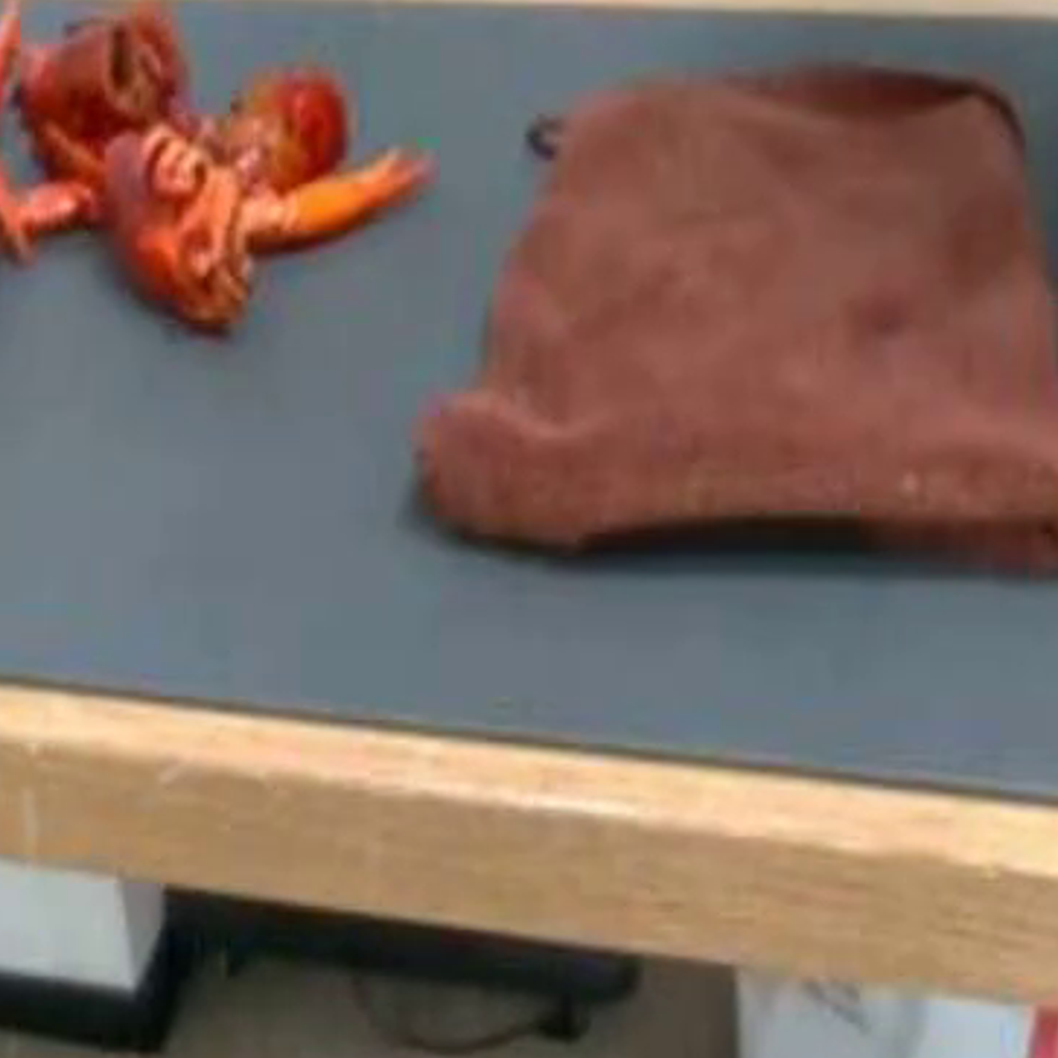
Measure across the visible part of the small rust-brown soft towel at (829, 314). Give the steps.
Real span: about 12.6 cm
Opposite edges: (497, 298), (1056, 325)
Span in pixels = sqrt((1056 - 497)^2 + (325 - 298)^2) = 560 px
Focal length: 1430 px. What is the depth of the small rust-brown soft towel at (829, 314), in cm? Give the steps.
Distance = focal length * real span / span in pixels = 1430 * 12.6 / 560 = 32.2 cm
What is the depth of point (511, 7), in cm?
58.1
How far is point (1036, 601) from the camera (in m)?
0.266
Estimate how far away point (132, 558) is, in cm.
28.9
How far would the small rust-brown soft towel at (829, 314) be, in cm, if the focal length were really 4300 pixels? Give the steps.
Distance = focal length * real span / span in pixels = 4300 * 12.6 / 560 = 96.8 cm
